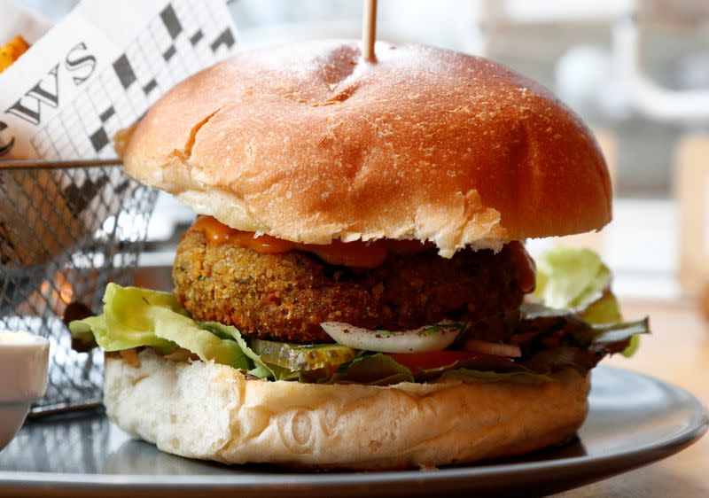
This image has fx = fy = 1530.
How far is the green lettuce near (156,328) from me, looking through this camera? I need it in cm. 35.5
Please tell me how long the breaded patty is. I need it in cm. 7.8
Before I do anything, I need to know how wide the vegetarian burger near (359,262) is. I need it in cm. 12.2
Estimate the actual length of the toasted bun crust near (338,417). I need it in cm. 10.4
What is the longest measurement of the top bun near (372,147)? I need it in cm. 10.5
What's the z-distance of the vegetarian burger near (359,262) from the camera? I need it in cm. 34.1
